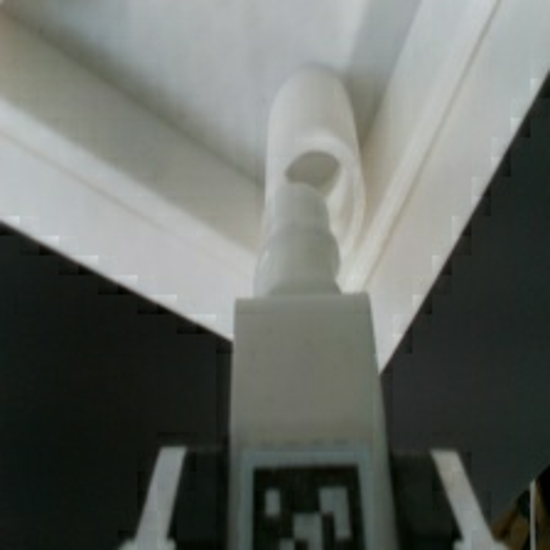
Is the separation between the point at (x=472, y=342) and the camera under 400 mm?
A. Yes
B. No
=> A
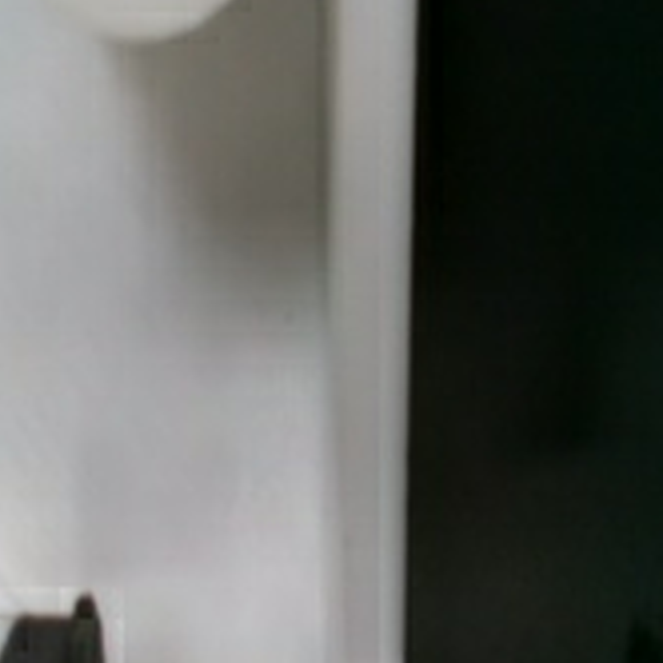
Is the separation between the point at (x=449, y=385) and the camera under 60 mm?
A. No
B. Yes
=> A
